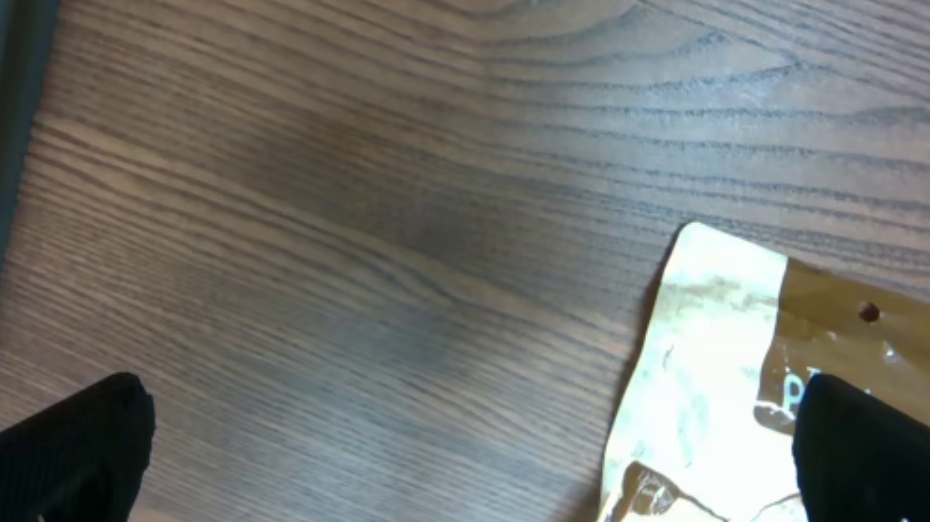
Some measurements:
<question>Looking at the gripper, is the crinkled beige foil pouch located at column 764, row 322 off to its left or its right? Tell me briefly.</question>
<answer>Confirmed: right.</answer>
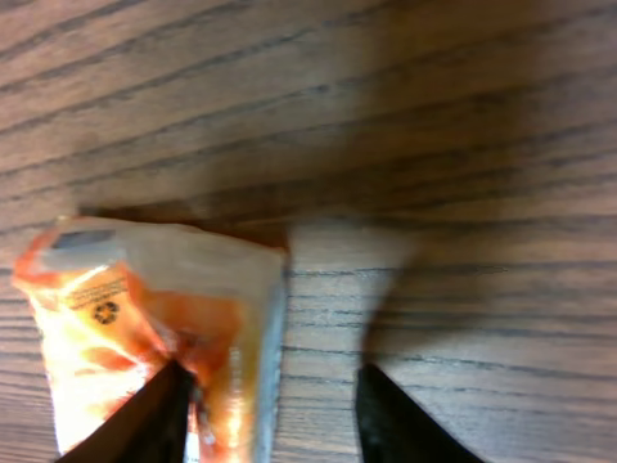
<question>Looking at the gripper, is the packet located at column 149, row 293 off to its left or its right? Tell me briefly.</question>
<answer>Confirmed: left.</answer>
